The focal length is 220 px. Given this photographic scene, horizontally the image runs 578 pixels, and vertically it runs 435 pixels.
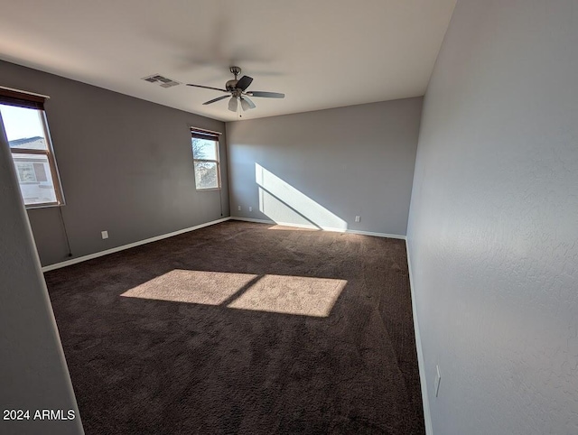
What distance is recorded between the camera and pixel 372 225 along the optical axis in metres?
4.68

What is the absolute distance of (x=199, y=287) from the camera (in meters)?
2.66

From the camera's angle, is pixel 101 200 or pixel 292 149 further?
pixel 292 149

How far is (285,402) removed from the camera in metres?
1.34

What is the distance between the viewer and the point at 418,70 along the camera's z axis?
9.34 ft

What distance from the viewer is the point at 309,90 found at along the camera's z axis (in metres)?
3.54

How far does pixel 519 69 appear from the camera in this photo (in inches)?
25.4

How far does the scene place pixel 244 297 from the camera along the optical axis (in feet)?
8.02

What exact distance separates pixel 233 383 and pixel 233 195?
199 inches

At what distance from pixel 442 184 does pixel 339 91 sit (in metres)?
2.75

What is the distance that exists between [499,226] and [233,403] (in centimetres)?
160

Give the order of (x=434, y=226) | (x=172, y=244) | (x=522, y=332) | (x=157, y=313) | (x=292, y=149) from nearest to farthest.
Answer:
(x=522, y=332) < (x=434, y=226) < (x=157, y=313) < (x=172, y=244) < (x=292, y=149)

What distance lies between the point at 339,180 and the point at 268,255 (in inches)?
90.3

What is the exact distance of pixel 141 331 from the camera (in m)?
1.94

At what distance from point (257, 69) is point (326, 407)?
340 cm

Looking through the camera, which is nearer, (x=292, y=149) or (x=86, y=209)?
(x=86, y=209)

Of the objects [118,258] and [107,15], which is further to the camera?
[118,258]

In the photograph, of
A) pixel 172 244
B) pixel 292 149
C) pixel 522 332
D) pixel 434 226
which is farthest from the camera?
pixel 292 149

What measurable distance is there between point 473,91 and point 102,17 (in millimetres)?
2753

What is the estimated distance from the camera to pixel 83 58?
2.52 meters

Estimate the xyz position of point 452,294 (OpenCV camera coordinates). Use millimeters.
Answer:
(771, 363, 1052)

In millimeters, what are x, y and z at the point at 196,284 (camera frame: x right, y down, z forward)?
(-1125, 818, 2717)

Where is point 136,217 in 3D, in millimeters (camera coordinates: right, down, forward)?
(-2793, 8, 4102)
